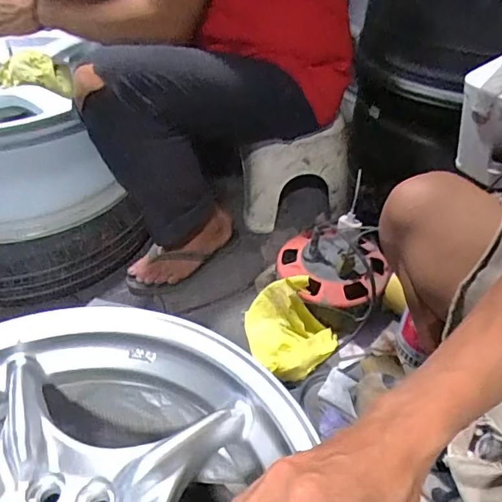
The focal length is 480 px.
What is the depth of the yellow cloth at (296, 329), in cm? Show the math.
Edges: (266, 287), (308, 375)
Real size ≈ 16.7 cm
Size in pixels = √((308 - 266)² + (375 - 287)²) = 98 px
Distance from the camera = focal length × real size / size in pixels = 480 × 16.7 / 98 = 81.8 cm
